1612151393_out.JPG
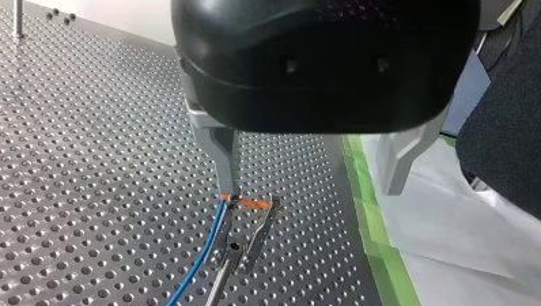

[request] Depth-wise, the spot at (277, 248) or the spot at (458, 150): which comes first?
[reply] the spot at (277, 248)
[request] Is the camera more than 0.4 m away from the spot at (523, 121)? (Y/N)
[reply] Y
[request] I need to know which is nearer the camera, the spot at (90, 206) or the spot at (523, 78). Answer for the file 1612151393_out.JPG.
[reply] the spot at (90, 206)
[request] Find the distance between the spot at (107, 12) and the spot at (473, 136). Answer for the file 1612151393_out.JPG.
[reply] 0.785 m
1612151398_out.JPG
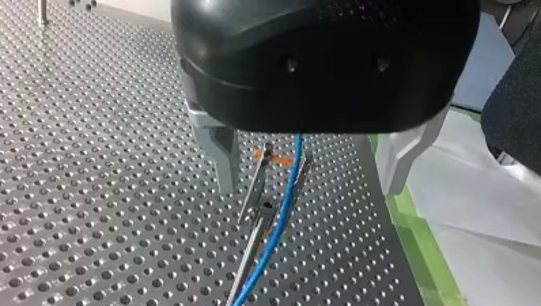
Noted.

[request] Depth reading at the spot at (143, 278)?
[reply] 0.341 m
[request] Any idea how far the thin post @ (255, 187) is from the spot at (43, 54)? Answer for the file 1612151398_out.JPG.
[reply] 0.485 m
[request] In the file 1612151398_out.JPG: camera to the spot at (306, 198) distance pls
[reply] 0.491 m
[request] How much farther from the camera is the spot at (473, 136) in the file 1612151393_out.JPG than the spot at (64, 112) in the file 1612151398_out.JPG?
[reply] 0.362 m
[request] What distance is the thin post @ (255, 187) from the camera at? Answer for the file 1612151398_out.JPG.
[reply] 0.258 m
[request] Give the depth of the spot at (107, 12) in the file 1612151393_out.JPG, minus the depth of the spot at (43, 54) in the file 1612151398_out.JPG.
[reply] 0.244 m
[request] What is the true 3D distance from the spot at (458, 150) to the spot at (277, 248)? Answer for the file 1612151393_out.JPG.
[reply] 0.603 m
